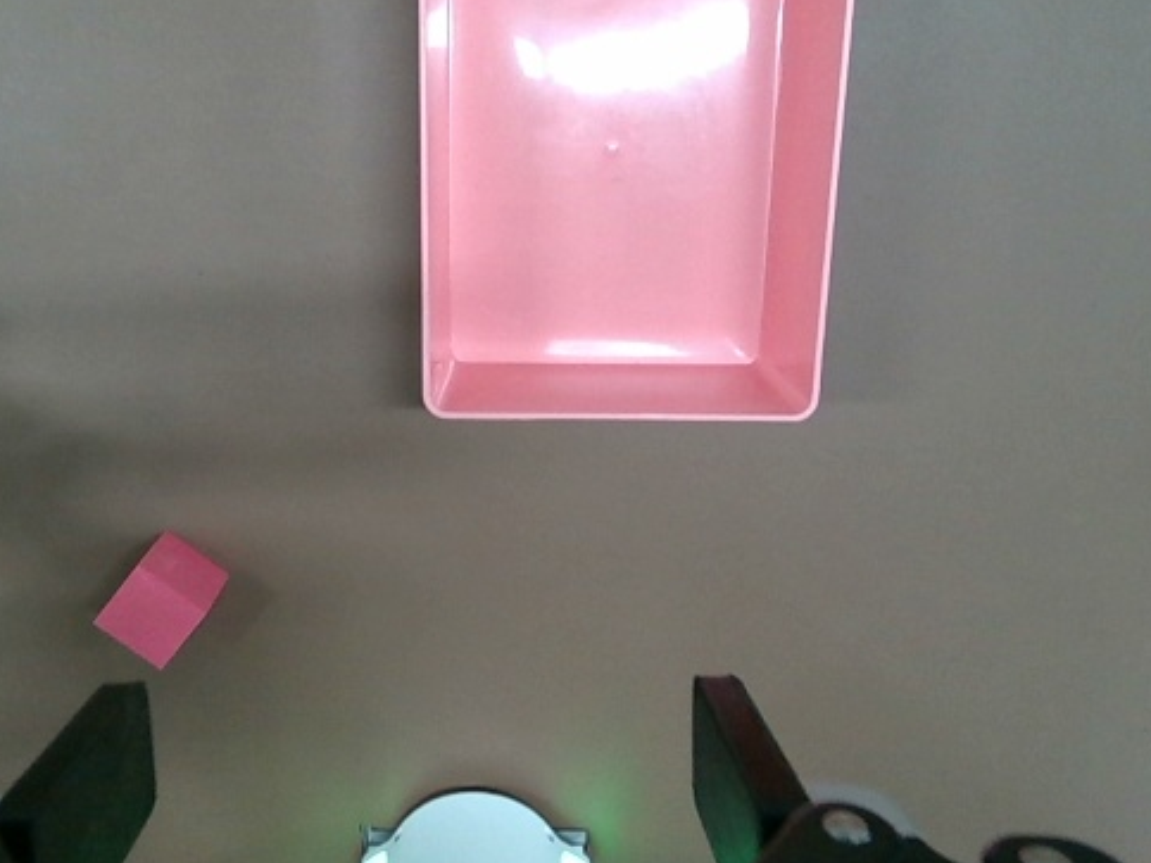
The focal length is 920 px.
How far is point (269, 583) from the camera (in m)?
0.71
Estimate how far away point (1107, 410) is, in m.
0.66
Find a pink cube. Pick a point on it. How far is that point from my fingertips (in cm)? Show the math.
Where the fingertips would meet: pixel (422, 690), depth ≈ 16.4 cm
Pink cube: pixel (174, 588), depth ≈ 65.3 cm
Forward = object depth − fingertip depth = 65.3 − 16.4 = 48.9 cm
Right of the fingertips ≈ -20.9 cm
Down from the fingertips ≈ 10.6 cm
Total distance = √(forward² + right² + down²) = √(48.9² + (-20.9)² + 10.6²) = 54.2 cm
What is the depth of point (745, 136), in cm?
61.7
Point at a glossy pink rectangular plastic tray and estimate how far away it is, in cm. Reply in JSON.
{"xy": [638, 13], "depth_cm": 60.0}
